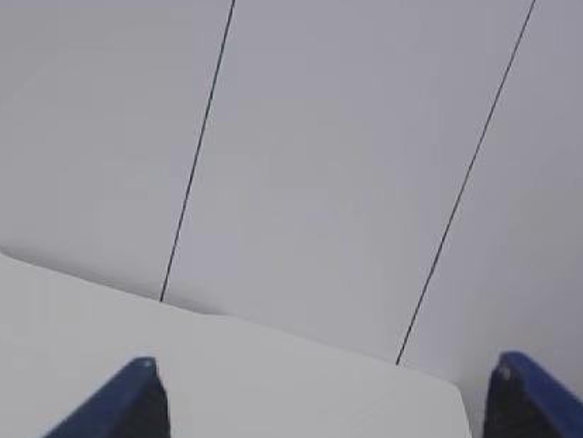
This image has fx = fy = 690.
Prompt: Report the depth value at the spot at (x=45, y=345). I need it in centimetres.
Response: Maybe 92.2 cm.

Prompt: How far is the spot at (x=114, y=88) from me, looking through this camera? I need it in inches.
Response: Roughly 40.3 in.

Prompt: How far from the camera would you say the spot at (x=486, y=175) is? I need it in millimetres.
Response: I'd say 989 mm.

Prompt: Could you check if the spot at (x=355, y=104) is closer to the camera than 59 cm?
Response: No

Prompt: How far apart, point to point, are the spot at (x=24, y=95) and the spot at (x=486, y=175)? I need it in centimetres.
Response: approx 68.4 cm

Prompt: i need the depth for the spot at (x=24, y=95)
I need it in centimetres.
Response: Approximately 104.5 cm.

